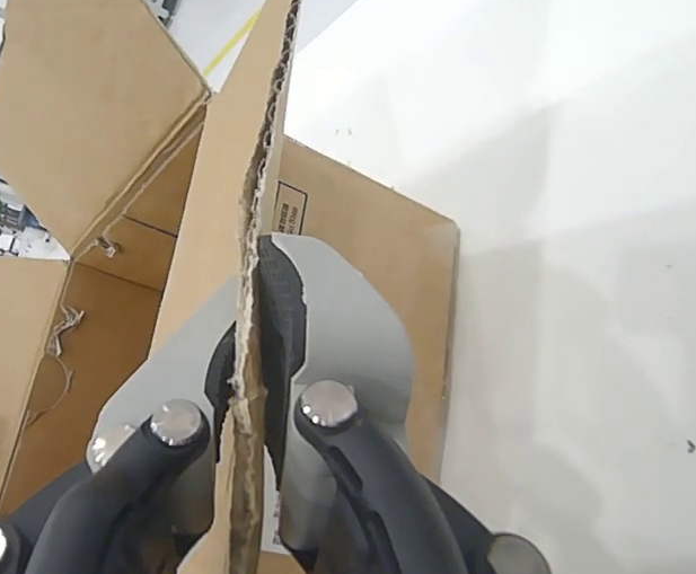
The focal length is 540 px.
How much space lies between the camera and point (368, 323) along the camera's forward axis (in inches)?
3.92

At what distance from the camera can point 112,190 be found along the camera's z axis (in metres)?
0.336

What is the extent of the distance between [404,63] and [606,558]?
33.5 cm

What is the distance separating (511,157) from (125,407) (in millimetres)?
261

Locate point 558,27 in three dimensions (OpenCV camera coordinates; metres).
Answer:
(0.110, -0.136, 0.299)

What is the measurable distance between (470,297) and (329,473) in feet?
0.734

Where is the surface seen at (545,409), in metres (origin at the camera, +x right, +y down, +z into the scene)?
(0.081, 0.053, 0.241)

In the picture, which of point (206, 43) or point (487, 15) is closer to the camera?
point (487, 15)

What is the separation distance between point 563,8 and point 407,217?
14.4cm

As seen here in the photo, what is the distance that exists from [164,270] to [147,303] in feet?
0.198

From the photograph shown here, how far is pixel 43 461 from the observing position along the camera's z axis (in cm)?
40.7

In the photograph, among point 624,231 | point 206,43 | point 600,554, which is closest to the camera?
point 600,554

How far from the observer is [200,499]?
84mm

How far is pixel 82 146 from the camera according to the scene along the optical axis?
0.322 meters

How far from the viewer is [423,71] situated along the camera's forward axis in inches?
15.23

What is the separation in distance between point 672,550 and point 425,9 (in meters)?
0.368

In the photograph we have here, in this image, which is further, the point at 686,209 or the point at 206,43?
the point at 206,43

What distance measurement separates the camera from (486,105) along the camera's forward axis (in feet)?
1.071

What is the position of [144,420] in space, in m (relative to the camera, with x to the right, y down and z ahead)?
(-0.033, 0.022, 0.084)

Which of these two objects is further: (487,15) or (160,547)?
(487,15)

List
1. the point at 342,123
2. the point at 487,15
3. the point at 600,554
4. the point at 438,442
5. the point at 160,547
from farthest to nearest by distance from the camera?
the point at 342,123, the point at 487,15, the point at 438,442, the point at 600,554, the point at 160,547

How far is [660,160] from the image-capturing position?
23.4cm

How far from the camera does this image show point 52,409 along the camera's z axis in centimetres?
41.8
